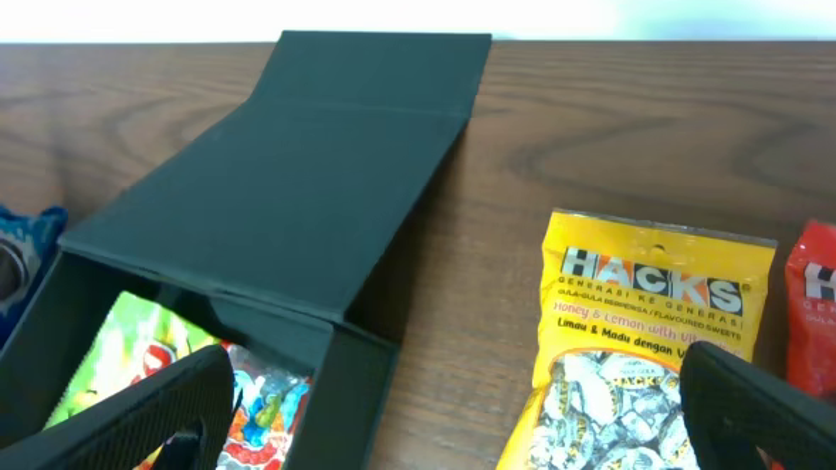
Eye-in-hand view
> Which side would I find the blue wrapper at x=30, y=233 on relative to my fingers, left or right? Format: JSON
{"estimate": "left"}
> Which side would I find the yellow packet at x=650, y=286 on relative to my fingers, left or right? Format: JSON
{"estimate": "right"}
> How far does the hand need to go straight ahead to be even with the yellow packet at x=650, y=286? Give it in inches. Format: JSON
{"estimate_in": 5.0}
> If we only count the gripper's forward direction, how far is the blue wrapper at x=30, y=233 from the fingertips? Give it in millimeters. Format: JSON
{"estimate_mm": 241}
